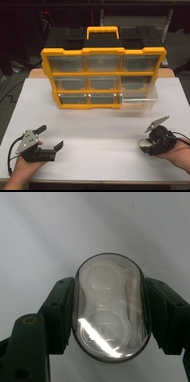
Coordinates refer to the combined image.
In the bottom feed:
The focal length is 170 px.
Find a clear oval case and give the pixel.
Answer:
(110, 307)

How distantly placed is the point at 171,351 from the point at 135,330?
0.018 metres

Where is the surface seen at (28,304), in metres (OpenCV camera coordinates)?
(-0.051, 0.014, 0.133)

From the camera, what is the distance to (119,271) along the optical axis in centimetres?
8.3

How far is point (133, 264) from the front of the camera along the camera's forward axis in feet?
0.285

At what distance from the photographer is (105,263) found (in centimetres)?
8.5

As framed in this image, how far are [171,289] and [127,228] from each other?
0.074 meters

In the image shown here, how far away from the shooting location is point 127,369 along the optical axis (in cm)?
12.5

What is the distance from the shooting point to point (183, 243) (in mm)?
135

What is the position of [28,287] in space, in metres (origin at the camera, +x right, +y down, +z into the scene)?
(-0.051, 0.000, 0.134)

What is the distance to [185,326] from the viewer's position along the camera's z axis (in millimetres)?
70

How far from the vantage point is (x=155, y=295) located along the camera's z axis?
81 mm

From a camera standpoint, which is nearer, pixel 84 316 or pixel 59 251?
pixel 84 316

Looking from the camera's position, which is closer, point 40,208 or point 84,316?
point 84,316

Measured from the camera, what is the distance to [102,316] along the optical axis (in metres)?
0.075

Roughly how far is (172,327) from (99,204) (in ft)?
0.371
